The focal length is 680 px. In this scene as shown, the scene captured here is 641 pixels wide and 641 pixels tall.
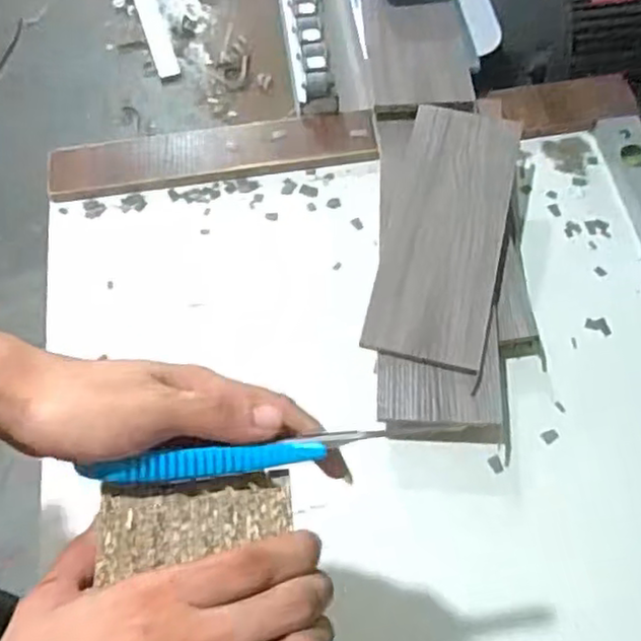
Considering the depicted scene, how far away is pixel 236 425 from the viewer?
32.5cm

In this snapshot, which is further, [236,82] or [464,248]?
[236,82]

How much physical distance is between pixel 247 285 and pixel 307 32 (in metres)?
0.332

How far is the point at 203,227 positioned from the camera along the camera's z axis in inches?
30.56

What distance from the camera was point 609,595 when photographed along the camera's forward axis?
0.586m

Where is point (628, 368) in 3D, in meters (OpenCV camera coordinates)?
(0.309, 0.048, 0.683)

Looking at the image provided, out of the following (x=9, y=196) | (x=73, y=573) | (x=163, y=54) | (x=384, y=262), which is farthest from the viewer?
(x=163, y=54)

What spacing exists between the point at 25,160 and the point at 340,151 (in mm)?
1368

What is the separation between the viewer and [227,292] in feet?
2.418

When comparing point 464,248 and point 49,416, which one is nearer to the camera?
point 49,416

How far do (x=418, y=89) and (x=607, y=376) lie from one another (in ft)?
1.310

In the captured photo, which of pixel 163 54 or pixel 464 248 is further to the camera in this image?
pixel 163 54

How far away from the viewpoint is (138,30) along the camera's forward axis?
2015 mm

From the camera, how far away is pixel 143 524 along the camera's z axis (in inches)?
13.16

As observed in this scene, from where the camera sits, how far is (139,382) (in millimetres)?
318

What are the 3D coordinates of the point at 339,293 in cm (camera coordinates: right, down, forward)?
(2.0, -2.9, 73.3)

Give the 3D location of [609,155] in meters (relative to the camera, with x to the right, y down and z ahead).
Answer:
(0.339, -0.194, 0.798)

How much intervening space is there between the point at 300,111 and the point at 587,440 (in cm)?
49.3

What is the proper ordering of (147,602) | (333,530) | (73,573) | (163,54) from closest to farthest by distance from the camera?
(147,602), (73,573), (333,530), (163,54)

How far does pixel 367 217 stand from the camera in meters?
0.775

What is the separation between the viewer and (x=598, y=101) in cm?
82.0

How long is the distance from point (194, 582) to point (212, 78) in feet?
6.004

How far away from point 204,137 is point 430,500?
0.486 m
